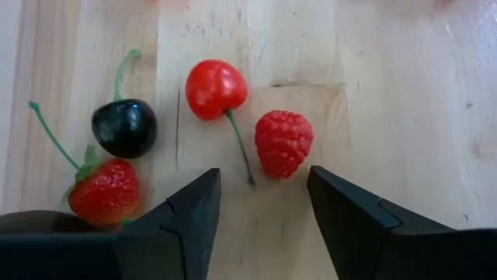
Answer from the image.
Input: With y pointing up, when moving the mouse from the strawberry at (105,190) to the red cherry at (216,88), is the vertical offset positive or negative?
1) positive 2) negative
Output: 1
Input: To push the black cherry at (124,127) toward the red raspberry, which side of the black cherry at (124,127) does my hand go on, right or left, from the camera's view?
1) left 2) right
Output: 1
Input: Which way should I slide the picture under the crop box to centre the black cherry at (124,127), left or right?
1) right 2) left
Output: 1
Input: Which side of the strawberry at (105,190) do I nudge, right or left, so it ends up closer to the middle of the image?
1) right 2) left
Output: 2
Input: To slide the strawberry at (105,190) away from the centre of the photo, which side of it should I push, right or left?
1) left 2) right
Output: 2
